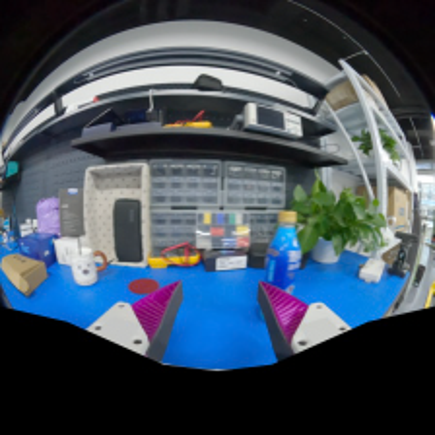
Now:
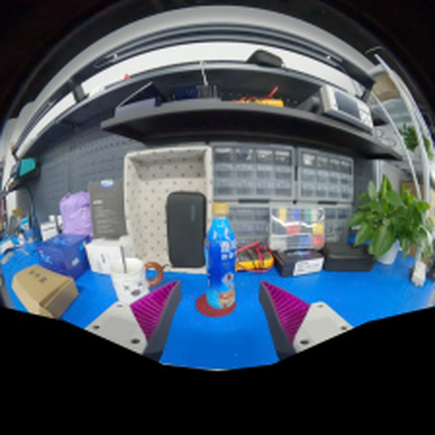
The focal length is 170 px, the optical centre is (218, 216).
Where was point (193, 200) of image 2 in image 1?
[131, 206]
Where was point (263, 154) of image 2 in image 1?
[192, 168]
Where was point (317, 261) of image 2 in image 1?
[240, 258]
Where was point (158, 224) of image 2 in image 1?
[108, 226]
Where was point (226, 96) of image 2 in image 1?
[171, 117]
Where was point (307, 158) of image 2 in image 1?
[234, 169]
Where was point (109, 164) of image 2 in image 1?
[75, 175]
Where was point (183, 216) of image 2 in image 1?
[124, 218]
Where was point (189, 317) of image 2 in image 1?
[121, 293]
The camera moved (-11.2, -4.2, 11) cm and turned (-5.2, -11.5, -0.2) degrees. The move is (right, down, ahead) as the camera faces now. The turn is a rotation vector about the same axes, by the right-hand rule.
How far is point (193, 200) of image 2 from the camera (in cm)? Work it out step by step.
Match in image 1: (131, 206)
Lens distortion: too large to triangulate
Depth: about 42.7 cm
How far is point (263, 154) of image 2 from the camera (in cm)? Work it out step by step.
Match in image 1: (192, 168)
Lens distortion: too large to triangulate
Depth: about 49.4 cm
